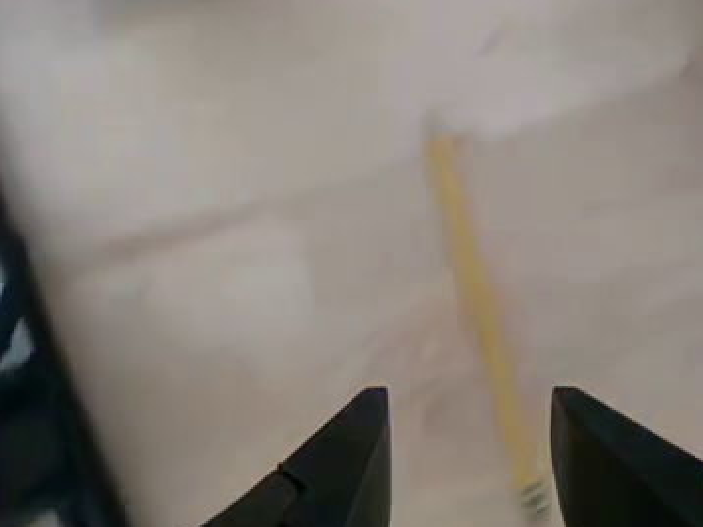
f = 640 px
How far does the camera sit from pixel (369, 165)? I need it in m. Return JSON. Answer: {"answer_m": 0.271}
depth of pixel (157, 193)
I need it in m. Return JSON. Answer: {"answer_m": 0.276}
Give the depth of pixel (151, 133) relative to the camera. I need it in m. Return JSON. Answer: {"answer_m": 0.276}
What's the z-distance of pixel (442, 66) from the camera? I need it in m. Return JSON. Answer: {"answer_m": 0.268}
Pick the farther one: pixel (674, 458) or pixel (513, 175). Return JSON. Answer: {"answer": "pixel (513, 175)"}
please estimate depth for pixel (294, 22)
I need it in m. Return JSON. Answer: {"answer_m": 0.271}
